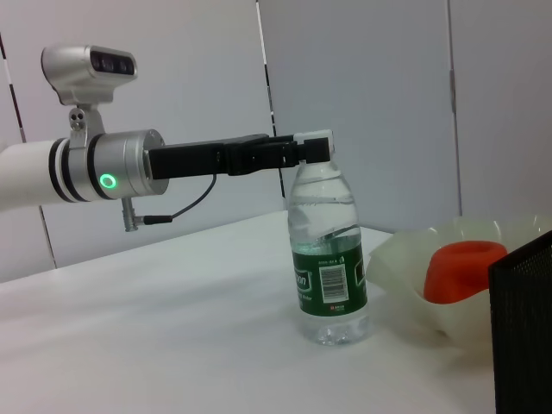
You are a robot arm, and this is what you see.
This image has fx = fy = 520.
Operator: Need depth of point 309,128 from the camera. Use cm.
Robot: 85.7 cm
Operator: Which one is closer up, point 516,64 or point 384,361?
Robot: point 384,361
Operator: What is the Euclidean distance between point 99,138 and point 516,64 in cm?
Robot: 40.5 cm
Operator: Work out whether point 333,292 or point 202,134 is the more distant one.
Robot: point 202,134
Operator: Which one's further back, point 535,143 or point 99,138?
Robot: point 535,143
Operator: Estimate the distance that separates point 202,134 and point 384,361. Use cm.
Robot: 58.4 cm
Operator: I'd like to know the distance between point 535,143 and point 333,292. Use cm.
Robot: 27.0 cm
